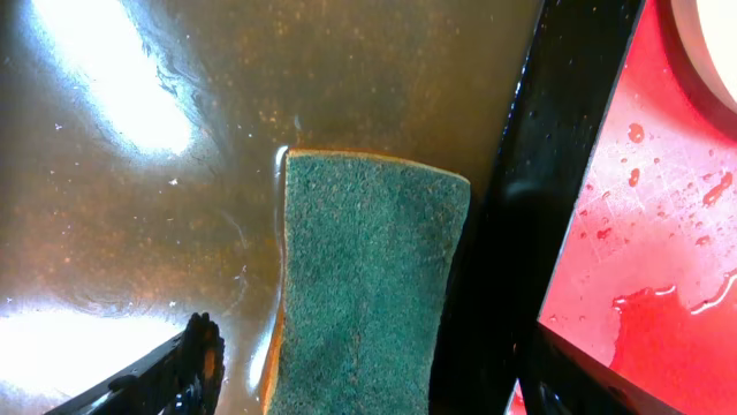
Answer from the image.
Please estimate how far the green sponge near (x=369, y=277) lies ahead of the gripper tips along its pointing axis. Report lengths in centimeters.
1.5 cm

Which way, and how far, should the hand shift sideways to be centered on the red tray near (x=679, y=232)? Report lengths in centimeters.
right by 12.9 cm

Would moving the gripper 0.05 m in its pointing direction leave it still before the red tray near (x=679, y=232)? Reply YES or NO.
YES

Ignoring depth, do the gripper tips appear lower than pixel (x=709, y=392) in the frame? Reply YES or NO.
NO

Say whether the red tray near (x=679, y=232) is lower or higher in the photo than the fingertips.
higher

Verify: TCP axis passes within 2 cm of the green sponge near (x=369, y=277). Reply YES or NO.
YES

